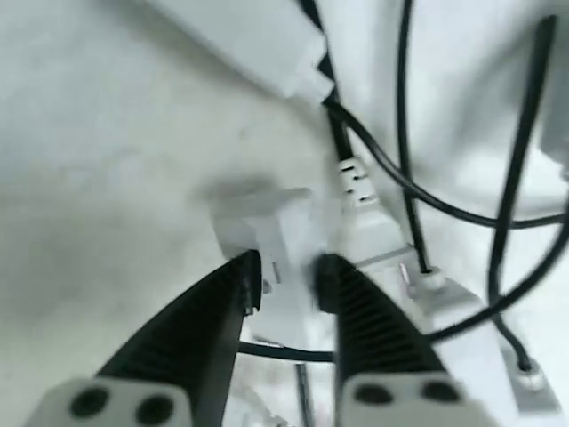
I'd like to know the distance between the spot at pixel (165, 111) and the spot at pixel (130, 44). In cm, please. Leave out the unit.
2.3
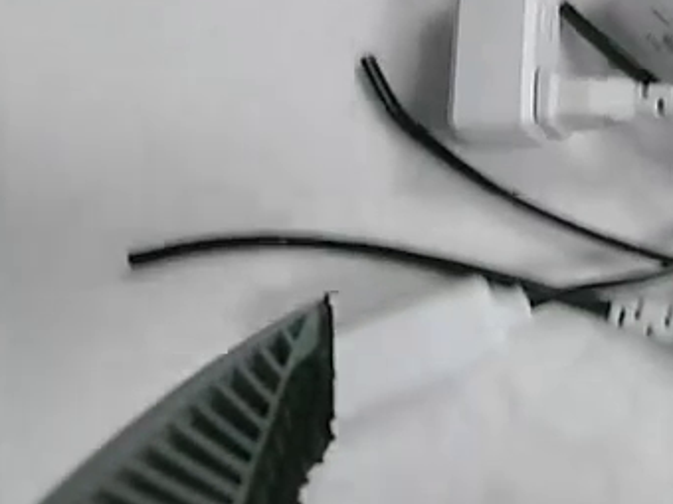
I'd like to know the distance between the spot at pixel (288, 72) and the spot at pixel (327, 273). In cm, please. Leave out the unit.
4.9
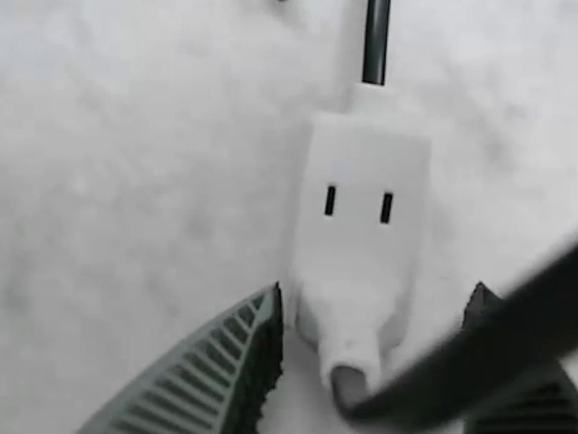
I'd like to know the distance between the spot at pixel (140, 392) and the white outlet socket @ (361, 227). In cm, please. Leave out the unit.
5.0
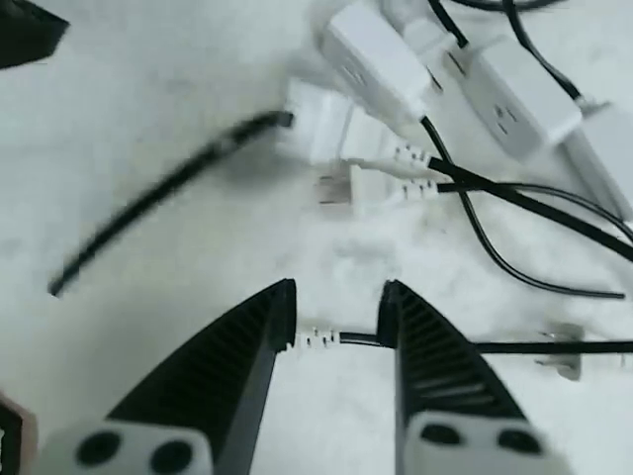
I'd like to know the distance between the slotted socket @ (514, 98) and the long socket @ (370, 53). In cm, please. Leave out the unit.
6.5
